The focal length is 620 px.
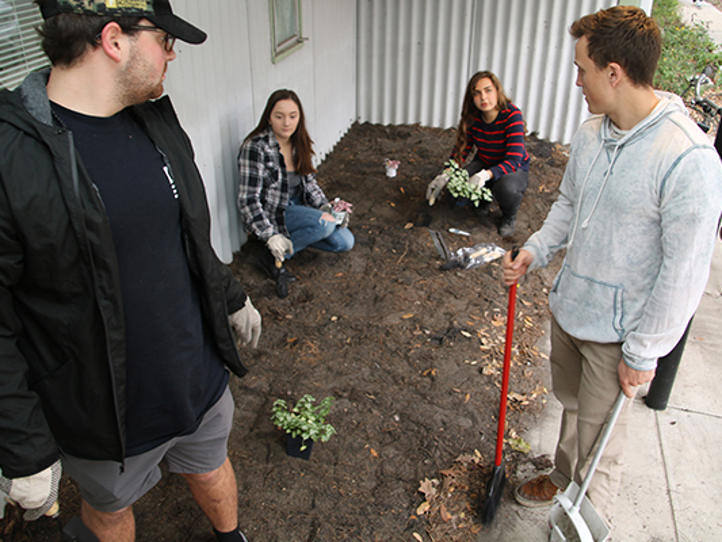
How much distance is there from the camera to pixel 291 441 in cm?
322

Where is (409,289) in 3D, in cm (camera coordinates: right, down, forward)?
(38, 14, 485)

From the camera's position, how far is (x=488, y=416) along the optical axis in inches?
142

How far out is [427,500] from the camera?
3.04m

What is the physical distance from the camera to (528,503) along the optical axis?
3.03 m

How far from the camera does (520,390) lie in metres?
3.84

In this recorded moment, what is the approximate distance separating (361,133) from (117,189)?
6219 mm

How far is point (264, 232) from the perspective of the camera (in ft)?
15.0

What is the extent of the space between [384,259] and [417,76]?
11.6 ft

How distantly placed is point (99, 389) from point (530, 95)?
22.7 ft

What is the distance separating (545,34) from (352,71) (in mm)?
2349

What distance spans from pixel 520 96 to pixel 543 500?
19.0 feet

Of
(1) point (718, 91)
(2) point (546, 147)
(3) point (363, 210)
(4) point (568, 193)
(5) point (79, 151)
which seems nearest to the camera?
(5) point (79, 151)

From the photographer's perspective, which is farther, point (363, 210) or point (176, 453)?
point (363, 210)

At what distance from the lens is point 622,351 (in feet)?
7.51

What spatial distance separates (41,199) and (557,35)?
696cm

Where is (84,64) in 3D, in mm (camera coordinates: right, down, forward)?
(-781, -584, 1737)

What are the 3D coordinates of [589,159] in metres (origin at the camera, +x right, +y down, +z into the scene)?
(0.87, -0.43, 2.36)

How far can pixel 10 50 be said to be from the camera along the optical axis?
264 cm

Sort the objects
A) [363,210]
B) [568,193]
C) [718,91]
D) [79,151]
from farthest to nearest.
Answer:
[718,91] > [363,210] > [568,193] > [79,151]

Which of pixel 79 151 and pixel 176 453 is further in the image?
pixel 176 453

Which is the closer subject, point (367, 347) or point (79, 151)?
point (79, 151)

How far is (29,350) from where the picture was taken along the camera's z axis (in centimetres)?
181
